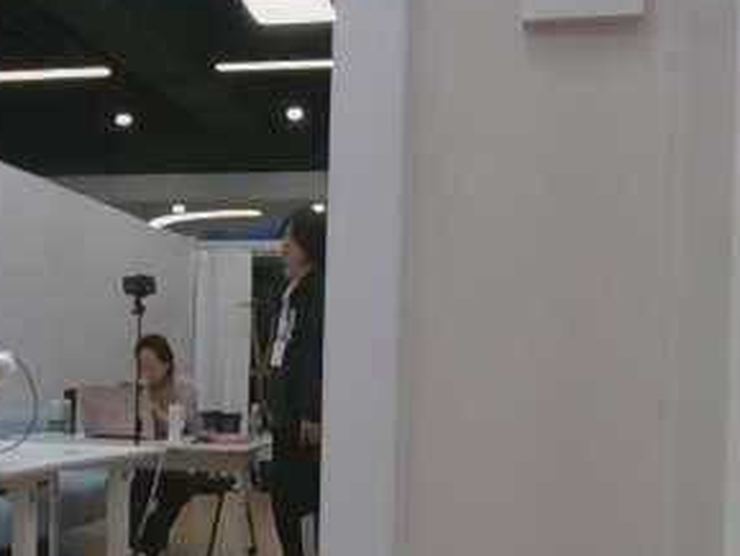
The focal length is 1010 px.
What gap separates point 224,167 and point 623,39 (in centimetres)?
655.4

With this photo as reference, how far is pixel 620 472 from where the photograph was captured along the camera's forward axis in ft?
2.349

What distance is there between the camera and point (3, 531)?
4.098 m

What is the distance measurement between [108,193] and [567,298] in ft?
22.369

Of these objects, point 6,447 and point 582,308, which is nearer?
point 582,308

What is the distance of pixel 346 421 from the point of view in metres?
0.749

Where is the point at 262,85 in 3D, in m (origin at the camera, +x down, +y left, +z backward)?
(-1.332, 0.768, -7.265)

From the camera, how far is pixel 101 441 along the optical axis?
400.7 centimetres

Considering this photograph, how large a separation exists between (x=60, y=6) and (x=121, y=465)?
4.154 metres

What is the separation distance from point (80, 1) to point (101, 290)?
1.839 meters

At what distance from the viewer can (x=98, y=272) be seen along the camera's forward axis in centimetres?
648.7

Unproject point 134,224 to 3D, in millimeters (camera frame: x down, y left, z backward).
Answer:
(-362, 1631, -6988)

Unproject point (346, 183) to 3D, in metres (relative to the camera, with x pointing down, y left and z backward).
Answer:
(-0.070, 0.019, -0.771)

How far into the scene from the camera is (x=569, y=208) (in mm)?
743

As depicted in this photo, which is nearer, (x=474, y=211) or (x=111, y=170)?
(x=474, y=211)

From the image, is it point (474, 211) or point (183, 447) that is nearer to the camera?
point (474, 211)

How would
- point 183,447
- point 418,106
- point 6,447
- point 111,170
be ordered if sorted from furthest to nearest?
point 111,170, point 183,447, point 6,447, point 418,106

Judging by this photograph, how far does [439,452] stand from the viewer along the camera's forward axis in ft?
2.434

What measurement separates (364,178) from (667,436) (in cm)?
28.7

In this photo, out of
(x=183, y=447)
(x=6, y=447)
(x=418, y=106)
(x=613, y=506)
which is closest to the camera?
(x=613, y=506)

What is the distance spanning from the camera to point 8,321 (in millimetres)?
5467

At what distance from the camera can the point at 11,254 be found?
5526mm

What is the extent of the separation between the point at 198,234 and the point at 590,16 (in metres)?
6.515
